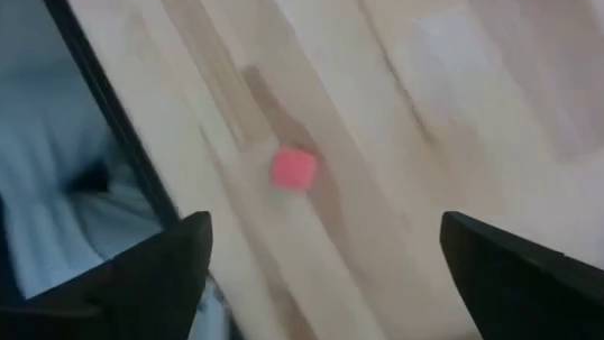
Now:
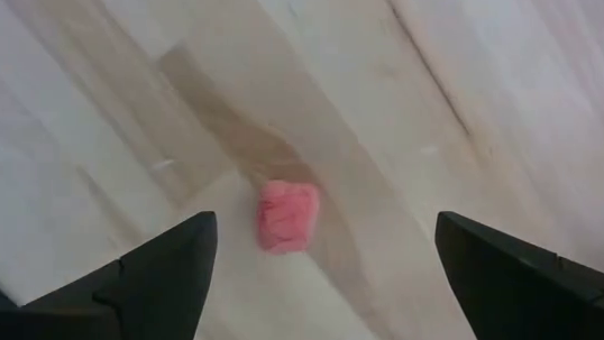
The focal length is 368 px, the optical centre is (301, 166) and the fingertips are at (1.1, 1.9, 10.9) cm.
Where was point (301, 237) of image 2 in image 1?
[302, 185]
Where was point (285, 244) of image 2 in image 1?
[293, 187]
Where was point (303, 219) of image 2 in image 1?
[305, 174]
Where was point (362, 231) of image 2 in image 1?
[345, 192]
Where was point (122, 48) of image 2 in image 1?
[225, 61]
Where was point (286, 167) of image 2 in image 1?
[303, 142]
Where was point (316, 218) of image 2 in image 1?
[312, 176]
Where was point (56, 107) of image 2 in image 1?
[192, 89]
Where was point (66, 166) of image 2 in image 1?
[192, 123]
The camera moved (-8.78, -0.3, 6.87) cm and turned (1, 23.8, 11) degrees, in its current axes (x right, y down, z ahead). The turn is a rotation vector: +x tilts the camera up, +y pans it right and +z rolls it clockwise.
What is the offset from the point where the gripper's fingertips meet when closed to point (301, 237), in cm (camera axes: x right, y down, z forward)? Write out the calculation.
In image 1: (302, 185)
Lens distortion: small
Without the rotation = (302, 185) rotated by (-1, -23.8, -11) degrees = (146, 209)
Parallax in x = 146 - 301 = -155 px
Pixels from centre = 146 - 301 = -155 px
Depth = (focal length * move right - pixels from centre * move ahead) / parallax = (368 * (-8.78) - (-155) * 6.87) / (-155) = (-3231.04 - (-1064.85)) / (-155) = -2166.19 / (-155) = 14.0 cm
Right of the camera = (x - centre x) * depth / focal length = (301 - 301) * 14.0 / 368 = 0.0 cm
Down from the camera = (y - centre y) * depth / focal length = (237 - 166) * 14.0 / 368 = 2.7 cm
Offset = (right, down, depth) - fingertips = (0.0, 2.7, 14.0) - (1.1, 1.9, 10.9) = (-1.1, 0.8, 3.1) cm
Between the fingers? no
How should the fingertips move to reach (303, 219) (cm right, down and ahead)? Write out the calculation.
In image 1: (305, 174)
Lens distortion: small
Without the rotation = (305, 174) rotated by (-1, -23.8, -11) degrees = (147, 196)
Parallax in x = 147 - 303 = -156 px
Pixels from centre = 147 - 301 = -154 px
Depth = (focal length * move right - pixels from centre * move ahead) / parallax = (368 * (-8.78) - (-154) * 6.87) / (-156) = (-3231.04 - (-1057.98)) / (-156) = -2173.06 / (-156) = 13.9 cm
Right of the camera = (x - centre x) * depth / focal length = (303 - 301) * 13.9 / 368 = 0.1 cm
Down from the camera = (y - centre y) * depth / focal length = (219 - 166) * 13.9 / 368 = 2.0 cm
Offset = (right, down, depth) - fingertips = (0.1, 2.0, 13.9) - (1.1, 1.9, 10.9) = (-1.0, 0.1, 3.0) cm
Between the fingers? no
